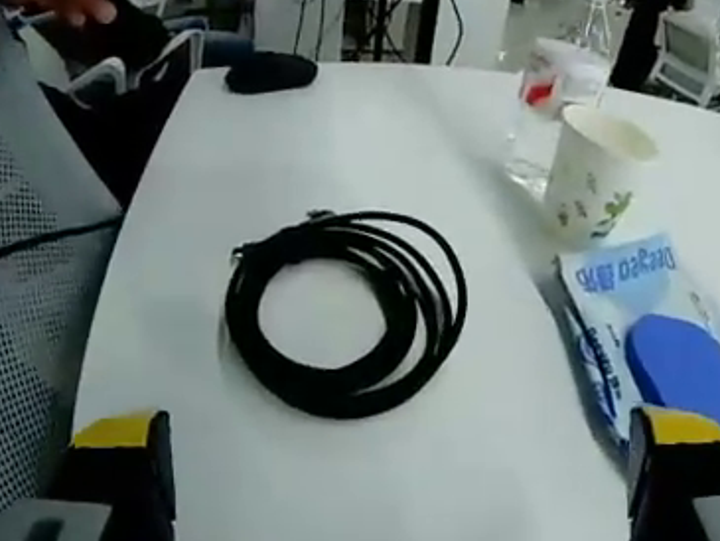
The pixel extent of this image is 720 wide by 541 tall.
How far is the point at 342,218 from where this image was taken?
9.02 inches

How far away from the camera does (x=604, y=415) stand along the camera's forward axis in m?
0.17

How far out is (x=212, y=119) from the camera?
1.154ft

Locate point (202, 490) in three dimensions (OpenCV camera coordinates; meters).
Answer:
(-0.063, 0.087, 0.140)

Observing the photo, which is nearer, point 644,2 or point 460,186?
point 460,186

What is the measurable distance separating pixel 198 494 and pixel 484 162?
0.31m

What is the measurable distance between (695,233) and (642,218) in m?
0.06

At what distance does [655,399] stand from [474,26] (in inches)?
77.67

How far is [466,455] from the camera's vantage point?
158mm

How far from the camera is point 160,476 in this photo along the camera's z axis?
0.273 ft

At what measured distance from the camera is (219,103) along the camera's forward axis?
37.7 cm

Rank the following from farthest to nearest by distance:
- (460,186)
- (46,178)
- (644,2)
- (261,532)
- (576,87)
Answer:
(644,2), (460,186), (576,87), (46,178), (261,532)

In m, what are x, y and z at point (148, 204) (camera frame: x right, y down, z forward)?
(-0.146, -0.042, 0.258)

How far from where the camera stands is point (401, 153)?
0.33 meters

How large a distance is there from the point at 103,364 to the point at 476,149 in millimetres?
321

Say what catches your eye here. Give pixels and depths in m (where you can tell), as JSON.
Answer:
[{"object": "blue packet", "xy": [671, 364], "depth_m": 0.173}, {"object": "coiled cable", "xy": [346, 309]}]

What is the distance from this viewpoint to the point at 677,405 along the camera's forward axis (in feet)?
0.51

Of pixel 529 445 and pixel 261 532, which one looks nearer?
pixel 261 532
